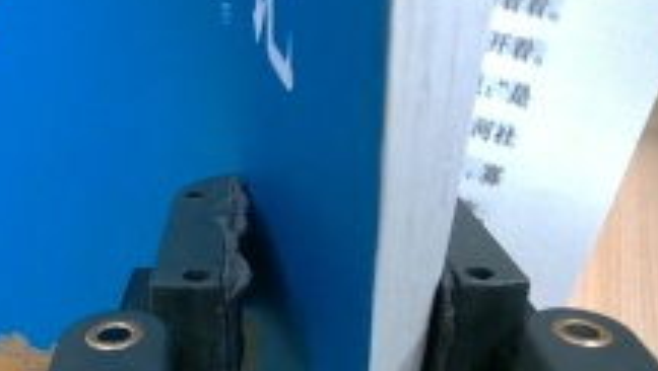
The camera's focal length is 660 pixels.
Depth reading at point [129, 208]?

13.5 cm

Depth reading at point [65, 238]?

14.3 cm

Depth reading at point [437, 317]?

8.6 cm

